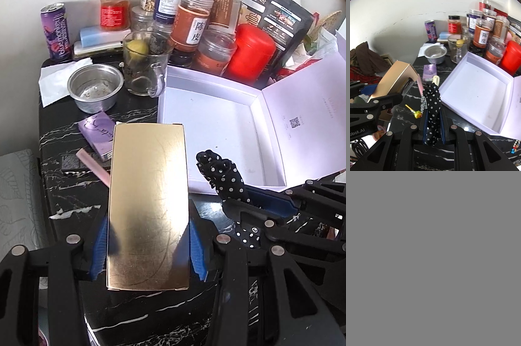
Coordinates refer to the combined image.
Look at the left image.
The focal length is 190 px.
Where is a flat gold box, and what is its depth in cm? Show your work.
Pixel: (148, 191)
Edges: (108, 207), (188, 207)
Apparent span = 188 - 108 = 80 px
Physical span ≈ 4.3 cm
Distance from the camera = focal length * physical span / apparent span = 190 * 4.3 / 80 = 10.2 cm
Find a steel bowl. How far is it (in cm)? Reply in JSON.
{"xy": [96, 86], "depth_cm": 35.4}
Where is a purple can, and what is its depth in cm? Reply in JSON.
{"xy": [55, 32], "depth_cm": 31.8}
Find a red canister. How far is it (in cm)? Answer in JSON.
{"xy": [252, 52], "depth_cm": 31.6}
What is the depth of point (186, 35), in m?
0.29
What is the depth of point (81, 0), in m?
0.31
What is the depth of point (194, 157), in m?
0.31
